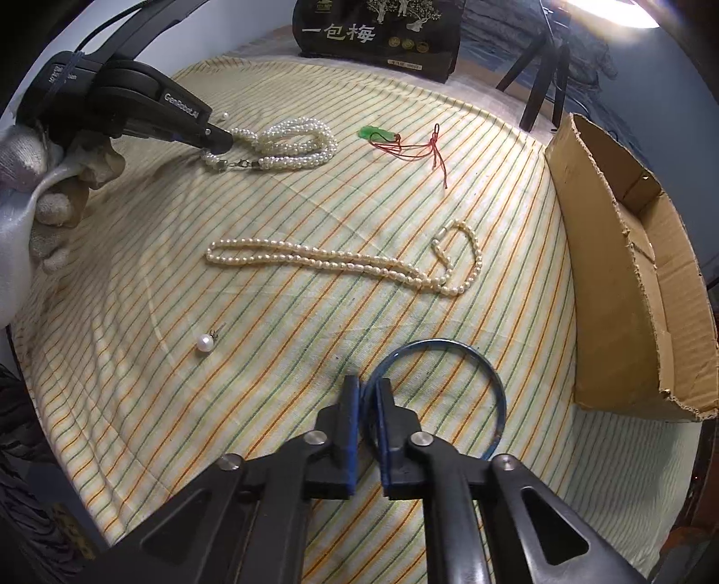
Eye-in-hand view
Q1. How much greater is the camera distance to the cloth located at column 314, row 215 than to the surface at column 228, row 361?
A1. by 3 centimeters

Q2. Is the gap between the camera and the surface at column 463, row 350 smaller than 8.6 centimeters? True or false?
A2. False.

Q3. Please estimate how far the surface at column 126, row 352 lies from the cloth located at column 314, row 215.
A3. Around 14 centimeters, point to point.

